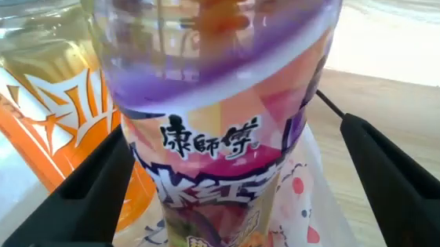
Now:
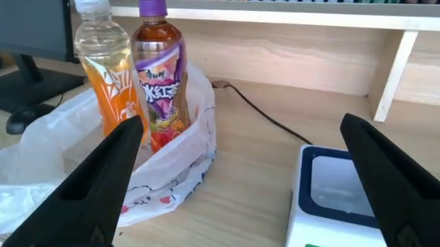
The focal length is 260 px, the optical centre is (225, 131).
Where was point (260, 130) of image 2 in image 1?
hidden
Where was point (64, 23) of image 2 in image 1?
out of view
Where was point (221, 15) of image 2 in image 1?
out of view
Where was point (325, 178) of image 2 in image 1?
out of view
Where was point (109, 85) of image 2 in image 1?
[39, 123]
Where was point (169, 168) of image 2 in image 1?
out of view
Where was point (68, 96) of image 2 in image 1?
hidden
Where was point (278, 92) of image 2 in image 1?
[372, 90]
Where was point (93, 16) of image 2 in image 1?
out of view
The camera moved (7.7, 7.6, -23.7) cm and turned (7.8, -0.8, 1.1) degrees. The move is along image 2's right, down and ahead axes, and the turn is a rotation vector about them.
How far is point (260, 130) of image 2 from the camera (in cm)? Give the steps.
Same point in image 1: hidden, so can't triangulate
Depth ≈ 45.2 cm
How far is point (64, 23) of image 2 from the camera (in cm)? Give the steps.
Same point in image 1: out of view, so can't triangulate
Depth ≈ 44.4 cm
